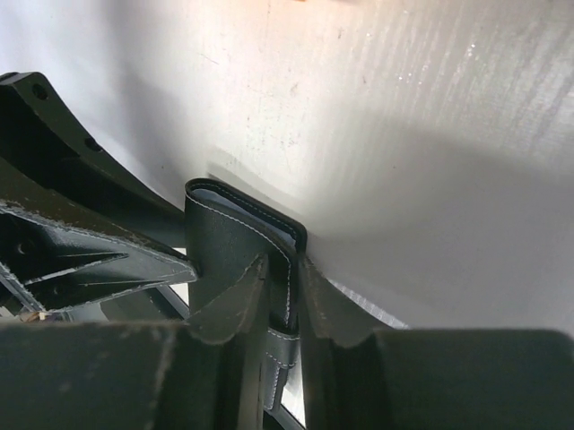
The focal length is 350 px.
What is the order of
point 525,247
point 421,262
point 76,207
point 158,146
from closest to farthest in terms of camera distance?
point 525,247 → point 421,262 → point 76,207 → point 158,146

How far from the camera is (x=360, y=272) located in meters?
0.132

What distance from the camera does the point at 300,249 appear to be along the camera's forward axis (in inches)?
5.72

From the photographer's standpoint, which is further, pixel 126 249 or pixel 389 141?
pixel 126 249

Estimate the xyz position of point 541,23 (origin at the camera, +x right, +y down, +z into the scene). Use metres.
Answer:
(0.055, -0.042, 0.075)

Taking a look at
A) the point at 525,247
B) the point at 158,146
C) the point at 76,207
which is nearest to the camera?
the point at 525,247

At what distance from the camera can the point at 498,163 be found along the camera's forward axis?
89mm

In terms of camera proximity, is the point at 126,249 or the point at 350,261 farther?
the point at 126,249

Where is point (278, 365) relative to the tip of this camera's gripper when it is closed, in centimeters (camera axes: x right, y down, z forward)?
(-0.3, 5.2, 1.7)

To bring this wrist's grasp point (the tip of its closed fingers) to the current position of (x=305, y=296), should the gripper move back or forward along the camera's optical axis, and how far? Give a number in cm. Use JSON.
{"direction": "back", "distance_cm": 5.1}

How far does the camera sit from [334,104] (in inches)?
4.64

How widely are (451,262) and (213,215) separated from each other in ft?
0.344

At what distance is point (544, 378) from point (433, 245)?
0.265 ft

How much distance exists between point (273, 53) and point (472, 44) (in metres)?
0.070

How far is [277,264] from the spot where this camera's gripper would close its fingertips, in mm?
4

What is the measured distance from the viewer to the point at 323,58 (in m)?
0.115

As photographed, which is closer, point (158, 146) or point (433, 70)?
point (433, 70)

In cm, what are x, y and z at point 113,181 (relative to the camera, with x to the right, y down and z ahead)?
(-9.1, -2.0, 18.1)

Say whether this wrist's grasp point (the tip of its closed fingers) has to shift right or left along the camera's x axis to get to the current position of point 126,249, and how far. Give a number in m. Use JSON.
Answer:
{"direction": "left", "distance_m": 0.077}

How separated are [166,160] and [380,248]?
0.486 feet

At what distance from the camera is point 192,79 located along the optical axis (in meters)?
0.170

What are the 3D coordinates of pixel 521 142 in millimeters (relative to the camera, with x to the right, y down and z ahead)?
(56, -19, 84)

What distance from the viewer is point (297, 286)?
5.77 inches

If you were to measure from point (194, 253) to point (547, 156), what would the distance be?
0.509 feet

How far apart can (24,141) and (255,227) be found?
0.123 metres

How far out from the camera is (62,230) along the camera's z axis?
0.154m

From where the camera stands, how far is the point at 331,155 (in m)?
0.125
